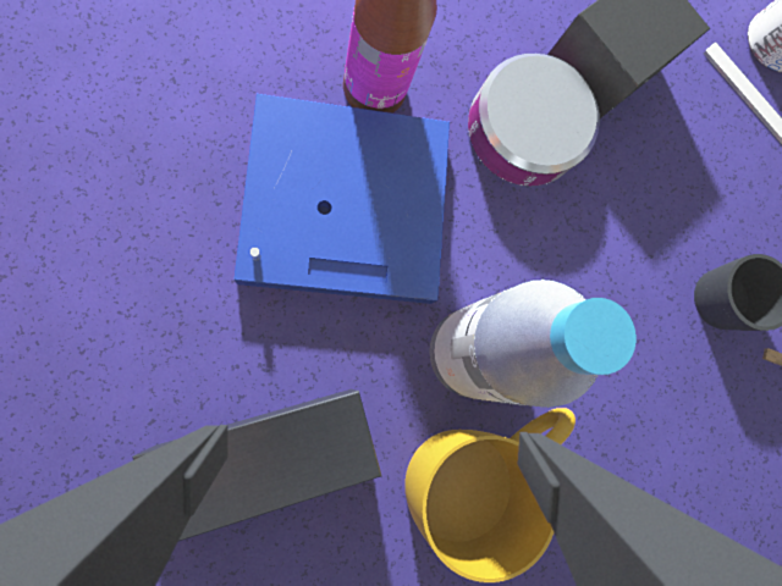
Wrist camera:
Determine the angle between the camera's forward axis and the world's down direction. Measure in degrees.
12 degrees
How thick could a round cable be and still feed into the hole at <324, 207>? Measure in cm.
1.0 cm
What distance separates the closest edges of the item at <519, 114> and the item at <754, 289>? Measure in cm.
12.3 cm
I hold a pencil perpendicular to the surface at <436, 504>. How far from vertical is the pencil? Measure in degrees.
0 degrees
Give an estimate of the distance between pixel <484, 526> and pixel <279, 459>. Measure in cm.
14.6 cm
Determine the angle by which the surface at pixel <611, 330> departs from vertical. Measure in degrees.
90 degrees
